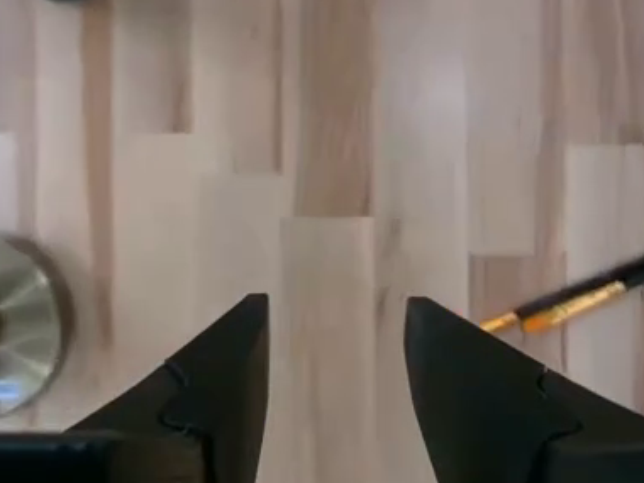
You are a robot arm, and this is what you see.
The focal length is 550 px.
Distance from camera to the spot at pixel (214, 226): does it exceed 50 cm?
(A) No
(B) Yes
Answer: A
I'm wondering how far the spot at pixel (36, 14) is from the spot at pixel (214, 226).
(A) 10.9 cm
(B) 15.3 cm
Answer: B
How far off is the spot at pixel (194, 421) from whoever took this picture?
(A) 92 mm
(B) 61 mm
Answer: B
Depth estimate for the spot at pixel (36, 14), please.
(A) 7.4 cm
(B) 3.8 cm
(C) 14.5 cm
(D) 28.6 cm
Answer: D
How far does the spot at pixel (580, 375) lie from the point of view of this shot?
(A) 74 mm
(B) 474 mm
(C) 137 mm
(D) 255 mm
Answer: D
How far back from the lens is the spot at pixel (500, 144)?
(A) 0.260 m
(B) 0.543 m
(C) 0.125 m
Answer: A
